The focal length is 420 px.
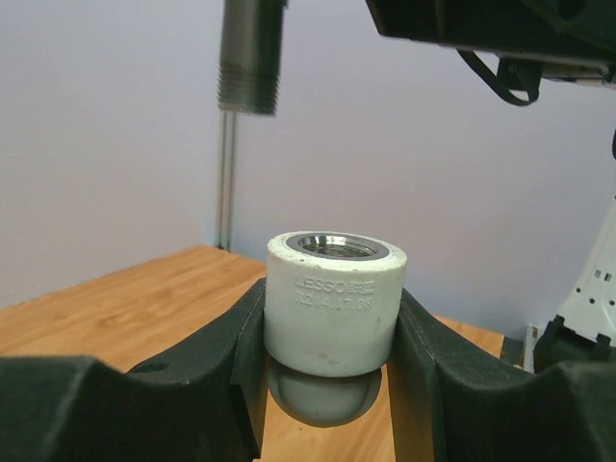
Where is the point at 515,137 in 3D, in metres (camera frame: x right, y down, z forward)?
(0.370, -0.168, 0.713)

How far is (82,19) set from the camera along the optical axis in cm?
67.1

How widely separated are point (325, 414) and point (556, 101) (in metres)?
0.753

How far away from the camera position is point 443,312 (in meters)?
0.844

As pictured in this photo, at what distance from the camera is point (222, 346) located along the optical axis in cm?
8.9

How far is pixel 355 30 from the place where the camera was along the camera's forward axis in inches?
32.18

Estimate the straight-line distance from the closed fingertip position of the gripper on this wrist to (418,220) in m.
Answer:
0.717

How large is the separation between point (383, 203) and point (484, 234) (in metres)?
0.211

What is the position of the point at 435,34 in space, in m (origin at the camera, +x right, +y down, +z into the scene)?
(0.048, -0.074, 0.153)

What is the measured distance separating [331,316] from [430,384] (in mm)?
27

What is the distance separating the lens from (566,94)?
66.2 centimetres

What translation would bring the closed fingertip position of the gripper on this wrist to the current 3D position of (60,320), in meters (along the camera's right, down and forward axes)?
(-0.384, 0.114, 0.502)

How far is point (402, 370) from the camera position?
0.350 ft

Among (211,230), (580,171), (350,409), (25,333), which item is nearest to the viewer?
(350,409)

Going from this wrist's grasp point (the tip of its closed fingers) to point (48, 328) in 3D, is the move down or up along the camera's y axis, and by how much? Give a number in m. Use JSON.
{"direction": "down", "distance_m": 0.122}

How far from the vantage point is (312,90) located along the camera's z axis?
0.889 m

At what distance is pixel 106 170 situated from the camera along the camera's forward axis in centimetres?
76.8

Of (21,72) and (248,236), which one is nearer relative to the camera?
(21,72)

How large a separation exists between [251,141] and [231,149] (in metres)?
0.056

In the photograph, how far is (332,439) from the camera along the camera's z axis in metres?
0.461

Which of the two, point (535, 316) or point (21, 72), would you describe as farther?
point (535, 316)

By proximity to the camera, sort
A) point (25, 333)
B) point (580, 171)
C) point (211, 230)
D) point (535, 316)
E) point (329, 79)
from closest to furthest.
point (25, 333), point (580, 171), point (535, 316), point (329, 79), point (211, 230)

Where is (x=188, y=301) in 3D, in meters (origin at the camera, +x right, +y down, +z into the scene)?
(-0.208, 0.124, 0.744)

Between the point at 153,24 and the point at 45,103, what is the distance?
249 mm

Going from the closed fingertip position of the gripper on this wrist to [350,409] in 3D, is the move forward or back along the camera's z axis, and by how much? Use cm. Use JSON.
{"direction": "back", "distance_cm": 4.4}

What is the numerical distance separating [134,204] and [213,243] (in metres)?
0.269

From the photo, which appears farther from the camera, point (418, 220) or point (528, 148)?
point (418, 220)
